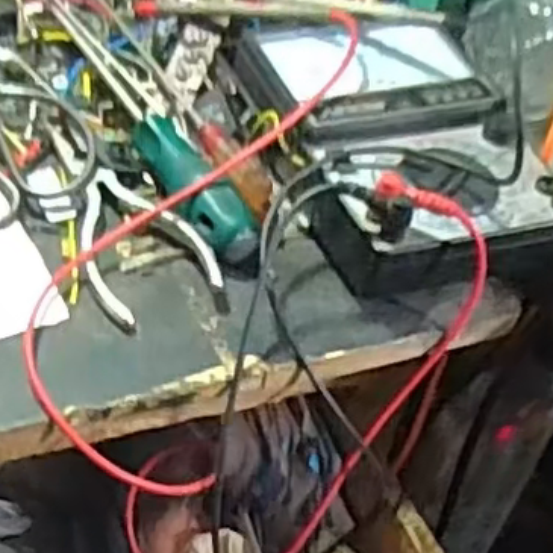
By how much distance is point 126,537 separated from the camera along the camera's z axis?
0.48 meters

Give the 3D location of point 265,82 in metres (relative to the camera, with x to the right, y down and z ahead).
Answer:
(-0.007, -0.097, 0.489)

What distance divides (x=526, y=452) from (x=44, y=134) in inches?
13.31

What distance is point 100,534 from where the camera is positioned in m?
0.48

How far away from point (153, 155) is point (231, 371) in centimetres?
13.0

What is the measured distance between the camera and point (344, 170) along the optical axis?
44.7 centimetres

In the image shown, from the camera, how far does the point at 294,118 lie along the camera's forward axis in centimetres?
45.7

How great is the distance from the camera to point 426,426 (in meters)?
0.55

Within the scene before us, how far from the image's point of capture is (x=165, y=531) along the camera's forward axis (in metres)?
0.49

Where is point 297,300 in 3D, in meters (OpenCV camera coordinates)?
(0.009, 0.012, 0.442)

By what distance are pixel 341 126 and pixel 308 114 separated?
0.02 meters

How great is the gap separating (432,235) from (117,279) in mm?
140

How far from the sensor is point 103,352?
0.40 meters

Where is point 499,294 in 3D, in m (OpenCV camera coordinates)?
(0.103, 0.010, 0.464)

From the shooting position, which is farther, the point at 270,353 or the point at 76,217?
the point at 76,217

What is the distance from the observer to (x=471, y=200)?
445mm

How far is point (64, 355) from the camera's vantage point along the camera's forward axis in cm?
39.2

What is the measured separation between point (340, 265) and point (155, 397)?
0.12 metres

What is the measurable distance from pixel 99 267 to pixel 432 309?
0.506ft
